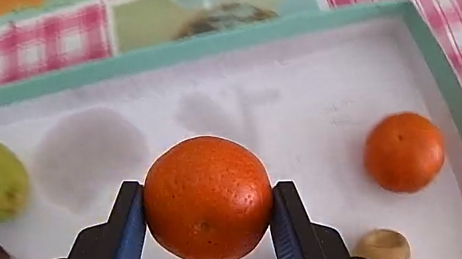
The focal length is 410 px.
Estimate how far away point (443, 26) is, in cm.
21.0
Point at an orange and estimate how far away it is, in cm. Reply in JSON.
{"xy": [207, 194], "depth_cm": 10.7}
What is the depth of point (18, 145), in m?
0.199
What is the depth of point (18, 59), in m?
0.223
